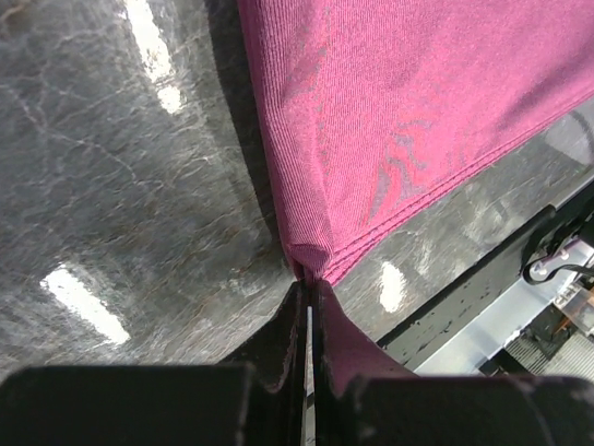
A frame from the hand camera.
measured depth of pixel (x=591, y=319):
88cm
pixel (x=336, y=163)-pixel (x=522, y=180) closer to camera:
Pixel (x=336, y=163)
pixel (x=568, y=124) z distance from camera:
25cm
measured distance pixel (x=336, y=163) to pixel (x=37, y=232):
8cm
